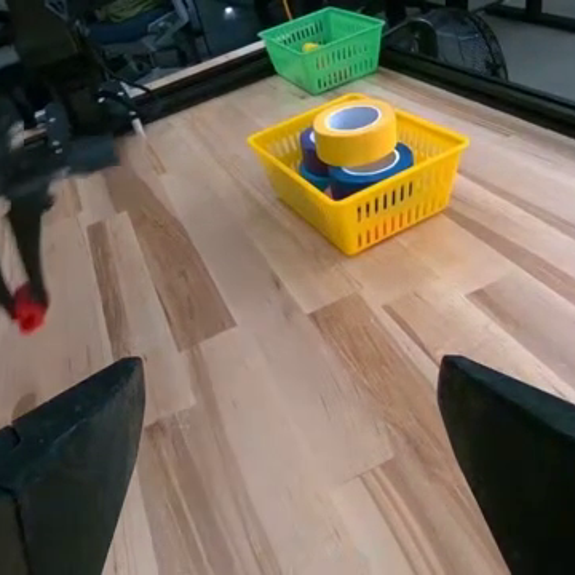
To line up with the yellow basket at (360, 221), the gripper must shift right.
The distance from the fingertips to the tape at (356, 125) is 12.6 inches.
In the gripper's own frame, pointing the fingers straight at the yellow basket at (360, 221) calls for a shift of 2.6 inches right and 1.0 inches down.
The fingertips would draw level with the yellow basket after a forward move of 10.0 inches.
